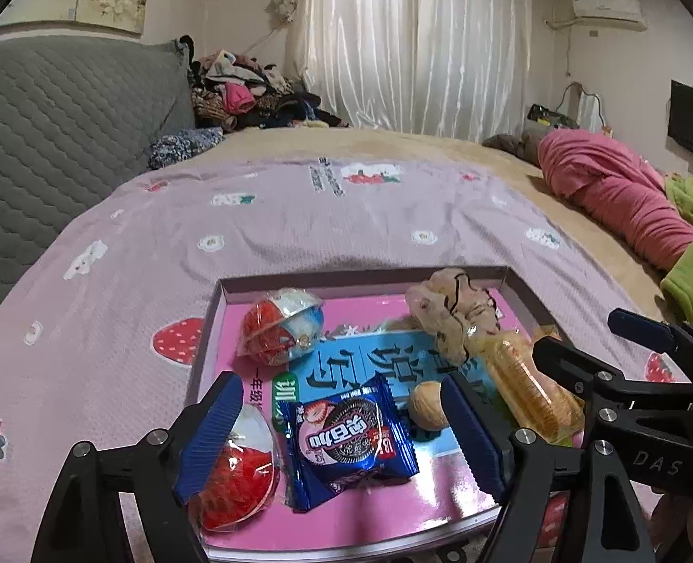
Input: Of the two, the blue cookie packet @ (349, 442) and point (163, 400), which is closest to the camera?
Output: The blue cookie packet @ (349, 442) is closer.
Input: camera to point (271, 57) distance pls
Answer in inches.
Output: The depth is 71.9 in.
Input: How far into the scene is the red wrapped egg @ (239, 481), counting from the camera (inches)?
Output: Around 4.4 in.
